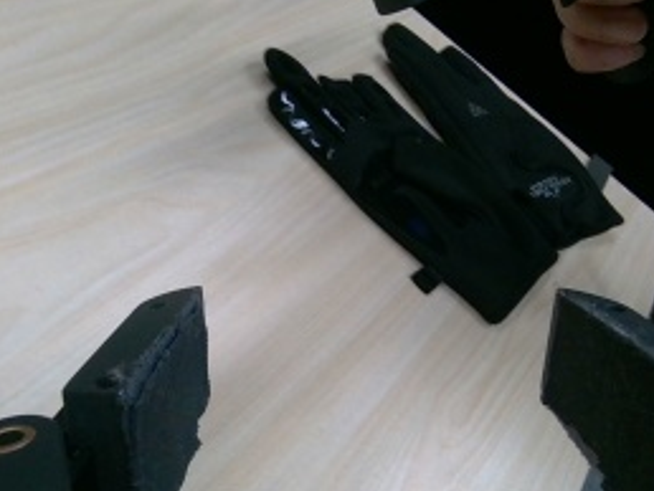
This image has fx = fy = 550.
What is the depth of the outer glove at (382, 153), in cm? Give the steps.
Actual size ~ 20.9 cm
Opposite edges: (281, 52), (523, 293)
Apparent size = sqrt((523 - 281)**2 + (293 - 52)**2) = 342 px
Distance = focal length * actual size / apparent size = 550 * 20.9 / 342 = 33.6 cm
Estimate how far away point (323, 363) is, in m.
0.255
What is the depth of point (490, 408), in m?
0.278
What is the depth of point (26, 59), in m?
0.283
